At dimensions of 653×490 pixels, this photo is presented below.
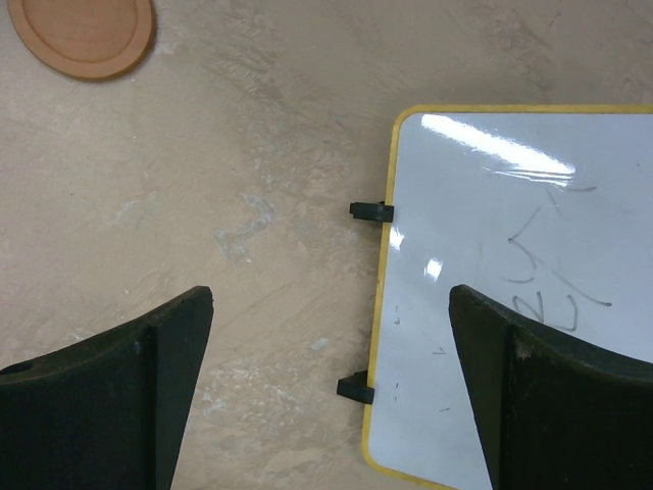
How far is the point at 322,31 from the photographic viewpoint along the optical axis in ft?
1.043

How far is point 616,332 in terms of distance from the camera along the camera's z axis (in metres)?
0.268

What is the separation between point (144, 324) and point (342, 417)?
11.46 inches

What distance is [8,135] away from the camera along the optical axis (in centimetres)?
27.7

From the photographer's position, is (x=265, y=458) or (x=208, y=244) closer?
(x=208, y=244)

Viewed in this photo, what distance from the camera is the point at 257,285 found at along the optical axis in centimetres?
32.8

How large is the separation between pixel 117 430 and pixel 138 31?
0.960 ft

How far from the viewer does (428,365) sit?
1.031 ft

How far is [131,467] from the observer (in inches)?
3.54

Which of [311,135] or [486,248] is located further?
[311,135]

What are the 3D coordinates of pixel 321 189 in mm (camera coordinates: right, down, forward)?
(-9, -50, 331)

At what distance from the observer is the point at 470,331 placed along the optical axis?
5.00 inches

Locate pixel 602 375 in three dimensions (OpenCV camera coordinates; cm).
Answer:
(4.5, 2.1, 6.6)

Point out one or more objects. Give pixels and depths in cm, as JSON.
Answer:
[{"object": "coaster", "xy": [82, 36], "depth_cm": 27.5}, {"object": "whiteboard", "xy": [510, 256], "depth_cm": 28.8}, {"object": "counter", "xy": [255, 152], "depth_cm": 31.6}]

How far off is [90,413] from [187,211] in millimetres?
251

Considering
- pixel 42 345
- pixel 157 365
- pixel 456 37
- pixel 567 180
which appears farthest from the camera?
pixel 456 37

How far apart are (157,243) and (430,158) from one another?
21.8 cm

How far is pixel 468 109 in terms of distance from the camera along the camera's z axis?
0.291 metres
